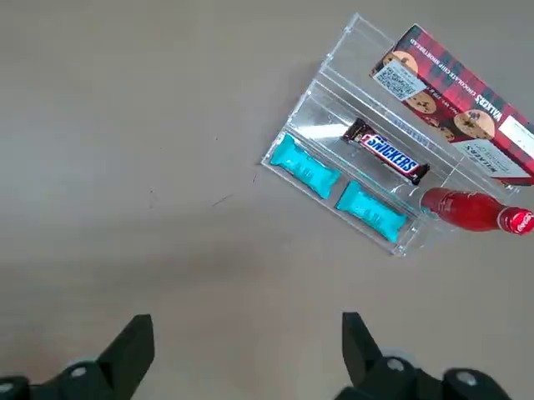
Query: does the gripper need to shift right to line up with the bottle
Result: Yes
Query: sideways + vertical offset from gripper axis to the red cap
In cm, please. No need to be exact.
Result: Along its own axes, the gripper should go toward the red cap by 27cm right and 1cm up.
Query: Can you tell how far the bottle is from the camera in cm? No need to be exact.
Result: The distance between the lens and the bottle is 39cm.
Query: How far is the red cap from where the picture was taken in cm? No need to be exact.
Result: The depth of the red cap is 34cm.
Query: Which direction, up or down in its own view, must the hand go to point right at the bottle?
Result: Judging by the wrist camera, the tool tip reaches alignment with the bottle by moving up.
